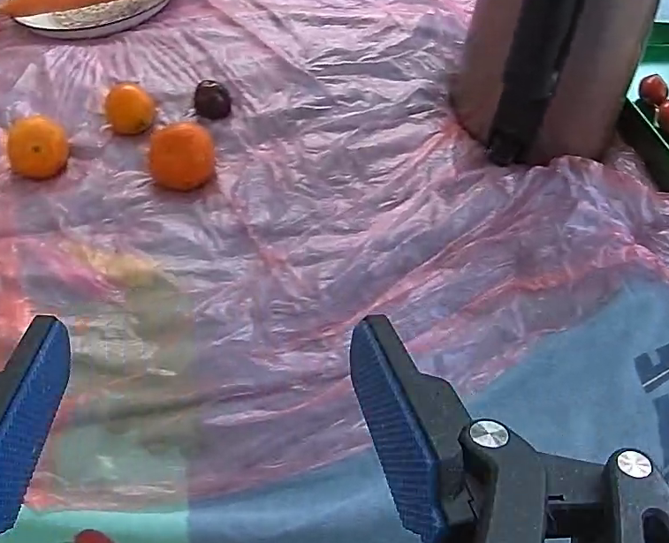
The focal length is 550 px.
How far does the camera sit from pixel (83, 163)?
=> 344 millimeters
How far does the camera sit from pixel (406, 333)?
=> 293 millimeters
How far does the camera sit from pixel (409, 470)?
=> 88 millimeters
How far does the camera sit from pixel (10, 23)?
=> 449 millimeters
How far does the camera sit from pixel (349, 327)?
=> 293 millimeters
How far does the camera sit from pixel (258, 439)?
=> 252 millimeters
